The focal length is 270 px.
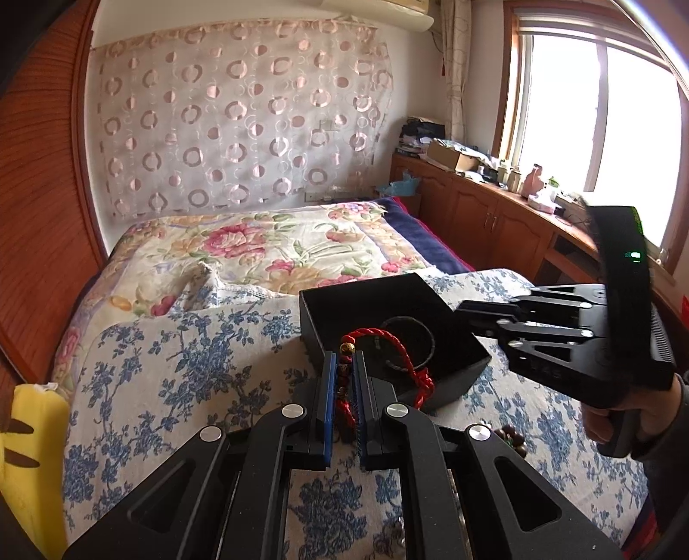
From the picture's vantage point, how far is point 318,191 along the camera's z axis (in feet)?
6.588

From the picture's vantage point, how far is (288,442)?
0.064 meters

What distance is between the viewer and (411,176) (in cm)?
188.4

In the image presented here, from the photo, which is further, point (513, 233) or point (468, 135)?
point (468, 135)

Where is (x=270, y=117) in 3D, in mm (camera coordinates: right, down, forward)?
(-524, -1244, 1525)

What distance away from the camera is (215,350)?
241 mm

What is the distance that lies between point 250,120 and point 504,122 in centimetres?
180.4

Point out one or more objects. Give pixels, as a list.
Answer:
- red cord bracelet [383,344]
- black box [439,379]

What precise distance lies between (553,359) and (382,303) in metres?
0.182

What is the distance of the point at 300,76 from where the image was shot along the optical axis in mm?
1390

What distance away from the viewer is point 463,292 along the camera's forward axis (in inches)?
13.96

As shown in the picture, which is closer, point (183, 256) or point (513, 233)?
point (183, 256)

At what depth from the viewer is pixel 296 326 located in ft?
0.917

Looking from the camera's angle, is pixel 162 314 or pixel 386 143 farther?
pixel 386 143

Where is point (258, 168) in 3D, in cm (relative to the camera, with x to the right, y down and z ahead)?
(-63.3, -91.9, 172.5)

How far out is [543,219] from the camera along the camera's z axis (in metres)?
1.001

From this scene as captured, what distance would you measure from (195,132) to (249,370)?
1.894 meters

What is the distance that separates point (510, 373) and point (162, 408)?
0.351 m
